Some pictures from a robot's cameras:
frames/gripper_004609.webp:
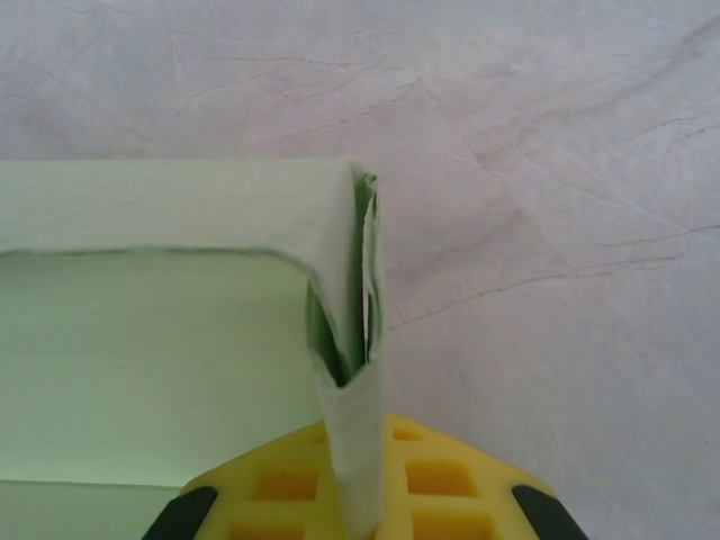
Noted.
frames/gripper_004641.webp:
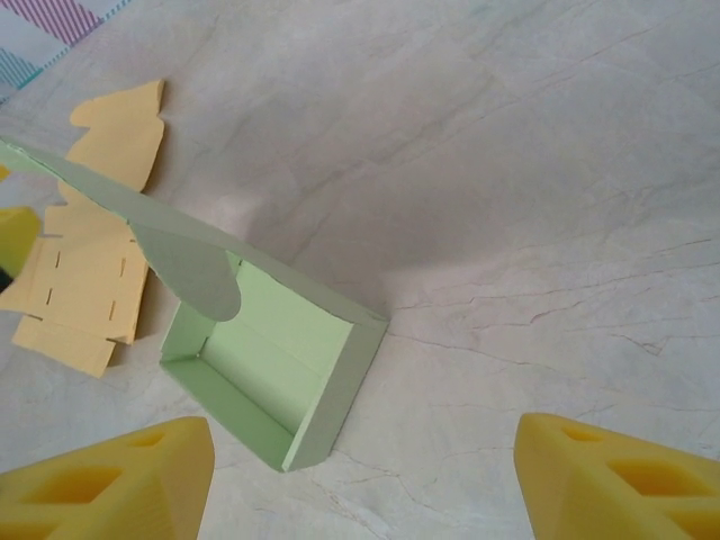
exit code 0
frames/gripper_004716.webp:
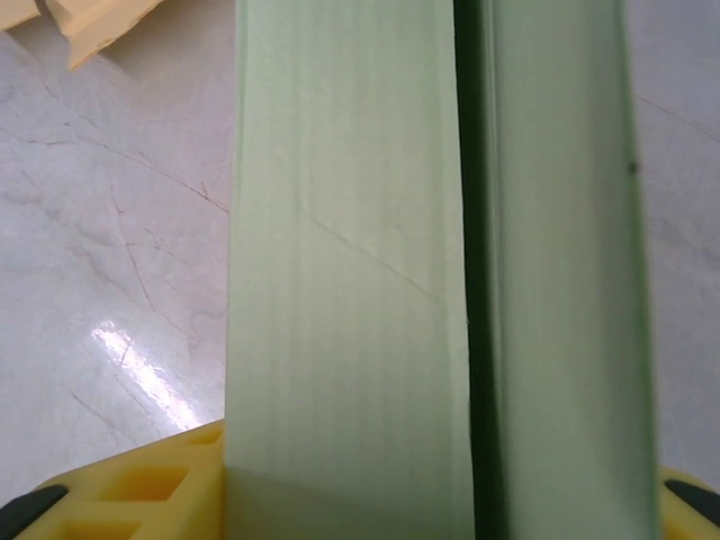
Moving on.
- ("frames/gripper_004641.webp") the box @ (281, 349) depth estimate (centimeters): 32.3
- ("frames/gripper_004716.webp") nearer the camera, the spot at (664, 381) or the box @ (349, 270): box @ (349, 270)
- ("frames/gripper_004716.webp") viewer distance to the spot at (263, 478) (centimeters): 6.6
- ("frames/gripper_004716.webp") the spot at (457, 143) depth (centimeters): 6.7
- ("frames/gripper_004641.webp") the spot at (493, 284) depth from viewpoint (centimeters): 25.1
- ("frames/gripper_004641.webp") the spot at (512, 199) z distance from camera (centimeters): 25.4
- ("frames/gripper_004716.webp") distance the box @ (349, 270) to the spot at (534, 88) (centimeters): 3.8
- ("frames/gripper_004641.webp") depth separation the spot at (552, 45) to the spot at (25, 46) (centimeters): 40.5
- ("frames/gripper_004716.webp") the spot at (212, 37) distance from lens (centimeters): 19.1
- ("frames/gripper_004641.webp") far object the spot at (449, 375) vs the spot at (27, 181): spot at (27, 181)
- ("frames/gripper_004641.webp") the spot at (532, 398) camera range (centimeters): 22.9
